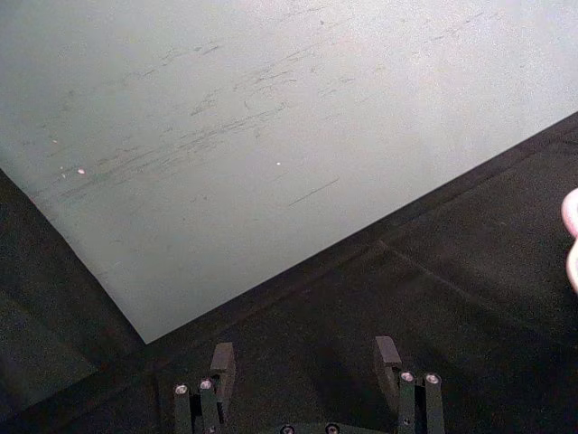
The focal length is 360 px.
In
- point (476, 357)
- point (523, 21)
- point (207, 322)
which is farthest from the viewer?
point (523, 21)

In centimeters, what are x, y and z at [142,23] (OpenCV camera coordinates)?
(-24.0, -30.4, 57.1)

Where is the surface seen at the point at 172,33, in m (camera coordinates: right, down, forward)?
(-0.198, -0.297, 0.589)

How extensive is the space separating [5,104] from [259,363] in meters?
0.558

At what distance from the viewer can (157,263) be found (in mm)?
700

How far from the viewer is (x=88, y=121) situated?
588mm

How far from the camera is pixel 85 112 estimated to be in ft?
1.914

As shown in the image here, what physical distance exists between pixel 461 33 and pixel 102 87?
73.4 centimetres

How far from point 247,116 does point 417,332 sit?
50.5 cm

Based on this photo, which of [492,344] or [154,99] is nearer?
[492,344]

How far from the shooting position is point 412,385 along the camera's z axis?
14.5 centimetres

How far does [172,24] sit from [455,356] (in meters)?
0.617

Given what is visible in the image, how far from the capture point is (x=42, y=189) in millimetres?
597

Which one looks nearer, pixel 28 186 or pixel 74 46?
pixel 74 46

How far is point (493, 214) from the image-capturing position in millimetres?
390

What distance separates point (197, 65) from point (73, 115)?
22.0 centimetres

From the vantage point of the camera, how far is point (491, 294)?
303 mm

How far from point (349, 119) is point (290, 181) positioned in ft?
0.584

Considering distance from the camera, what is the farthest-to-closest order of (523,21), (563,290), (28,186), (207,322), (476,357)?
(523,21)
(28,186)
(207,322)
(563,290)
(476,357)

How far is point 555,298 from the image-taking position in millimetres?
278

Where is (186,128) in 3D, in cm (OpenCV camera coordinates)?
(-18.8, -15.0, 64.3)

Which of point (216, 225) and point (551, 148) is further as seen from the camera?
point (216, 225)

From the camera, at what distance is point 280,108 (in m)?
0.688
